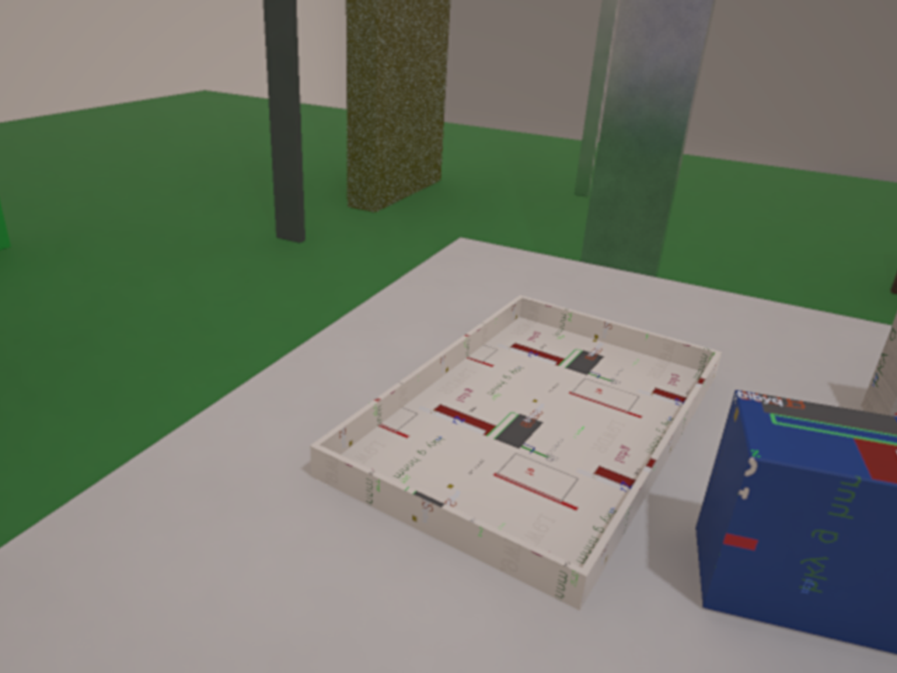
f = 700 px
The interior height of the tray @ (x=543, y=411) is 1.7 centimetres.
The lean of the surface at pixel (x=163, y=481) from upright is 90 degrees.
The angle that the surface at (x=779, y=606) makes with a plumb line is 0 degrees.
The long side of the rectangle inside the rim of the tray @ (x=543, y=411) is 23.9 centimetres.
